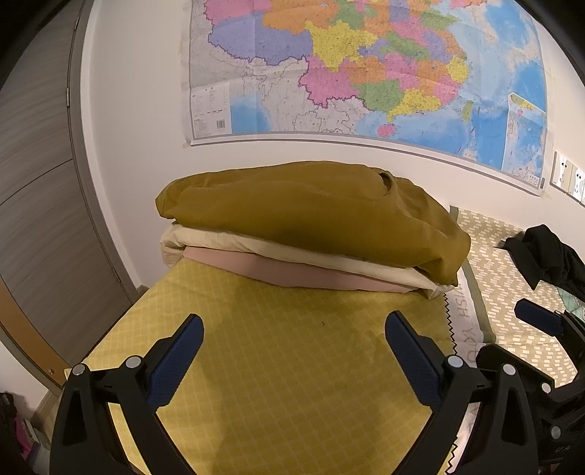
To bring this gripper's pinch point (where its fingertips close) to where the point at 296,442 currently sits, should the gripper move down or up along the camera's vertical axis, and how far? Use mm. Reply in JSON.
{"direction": "down", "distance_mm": 115}

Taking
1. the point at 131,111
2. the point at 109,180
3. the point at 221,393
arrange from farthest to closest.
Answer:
the point at 109,180 > the point at 131,111 > the point at 221,393

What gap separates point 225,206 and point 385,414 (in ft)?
0.97

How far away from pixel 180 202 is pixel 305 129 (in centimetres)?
30.8

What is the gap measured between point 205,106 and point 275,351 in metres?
0.63

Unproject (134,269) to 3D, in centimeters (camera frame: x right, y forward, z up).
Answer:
(-96.0, 110.4, -12.0)

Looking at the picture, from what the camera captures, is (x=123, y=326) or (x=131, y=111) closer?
(x=123, y=326)

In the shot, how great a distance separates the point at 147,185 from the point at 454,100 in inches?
40.75

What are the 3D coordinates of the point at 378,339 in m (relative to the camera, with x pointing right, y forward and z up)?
(0.088, 0.213, -0.095)

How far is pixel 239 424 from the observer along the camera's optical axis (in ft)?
0.46

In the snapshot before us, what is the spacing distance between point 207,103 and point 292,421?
69.5cm

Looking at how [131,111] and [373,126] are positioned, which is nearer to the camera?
[373,126]

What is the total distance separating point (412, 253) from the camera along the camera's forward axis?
21.1 centimetres

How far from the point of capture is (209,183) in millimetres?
379

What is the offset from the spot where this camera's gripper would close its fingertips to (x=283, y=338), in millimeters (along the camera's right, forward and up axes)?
(-11, 93, -57)

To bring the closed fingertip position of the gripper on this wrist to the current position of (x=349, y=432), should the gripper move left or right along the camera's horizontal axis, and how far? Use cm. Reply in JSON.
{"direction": "right", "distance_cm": 4.5}

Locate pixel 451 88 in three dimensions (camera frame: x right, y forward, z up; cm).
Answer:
(30.9, 27.4, 31.6)

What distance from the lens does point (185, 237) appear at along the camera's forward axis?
0.34 m

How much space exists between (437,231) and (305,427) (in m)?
0.23

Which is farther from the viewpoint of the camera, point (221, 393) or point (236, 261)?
point (236, 261)

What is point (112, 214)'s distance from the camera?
97.5 centimetres

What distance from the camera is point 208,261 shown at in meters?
0.33

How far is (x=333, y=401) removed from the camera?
16.0 cm

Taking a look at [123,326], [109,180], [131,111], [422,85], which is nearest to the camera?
[123,326]

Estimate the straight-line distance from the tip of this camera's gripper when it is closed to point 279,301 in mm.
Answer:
142

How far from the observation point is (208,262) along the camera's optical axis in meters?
0.33

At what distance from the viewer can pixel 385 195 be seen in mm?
260
